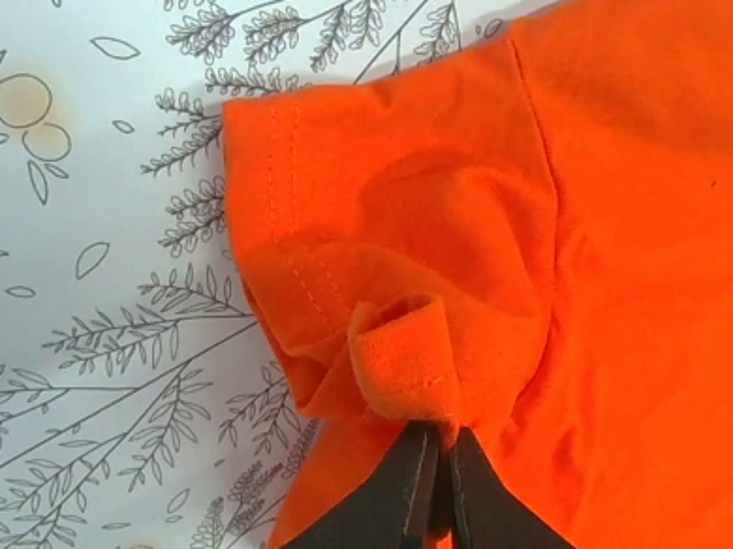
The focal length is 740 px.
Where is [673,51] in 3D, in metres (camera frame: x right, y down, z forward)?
(0.094, -0.068, 0.224)

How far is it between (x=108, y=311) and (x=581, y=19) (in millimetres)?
154

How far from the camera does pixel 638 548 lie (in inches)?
10.97

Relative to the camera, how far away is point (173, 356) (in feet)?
0.680

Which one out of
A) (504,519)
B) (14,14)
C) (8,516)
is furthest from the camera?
(8,516)

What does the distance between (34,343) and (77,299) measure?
15 mm

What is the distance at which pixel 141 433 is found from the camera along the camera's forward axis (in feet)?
0.690

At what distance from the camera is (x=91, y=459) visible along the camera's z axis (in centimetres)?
20.7

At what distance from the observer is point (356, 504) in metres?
0.097

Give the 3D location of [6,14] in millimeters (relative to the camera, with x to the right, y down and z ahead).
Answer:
(-78, -56, 175)

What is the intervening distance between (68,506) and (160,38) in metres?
0.127

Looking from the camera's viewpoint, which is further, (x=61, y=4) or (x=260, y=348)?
(x=260, y=348)

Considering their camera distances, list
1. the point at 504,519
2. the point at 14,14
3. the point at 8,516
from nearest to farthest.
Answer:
the point at 504,519, the point at 14,14, the point at 8,516

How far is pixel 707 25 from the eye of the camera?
0.739ft

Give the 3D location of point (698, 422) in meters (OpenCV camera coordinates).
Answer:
(0.131, 0.058, 0.275)

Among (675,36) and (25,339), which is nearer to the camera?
(25,339)

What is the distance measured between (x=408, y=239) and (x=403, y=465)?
10.3 cm

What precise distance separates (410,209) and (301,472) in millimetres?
79

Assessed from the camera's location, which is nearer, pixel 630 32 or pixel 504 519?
pixel 504 519

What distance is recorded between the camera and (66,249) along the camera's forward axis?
191 millimetres

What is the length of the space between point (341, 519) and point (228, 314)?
0.124m

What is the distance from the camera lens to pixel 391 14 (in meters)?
0.201

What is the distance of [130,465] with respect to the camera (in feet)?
0.694
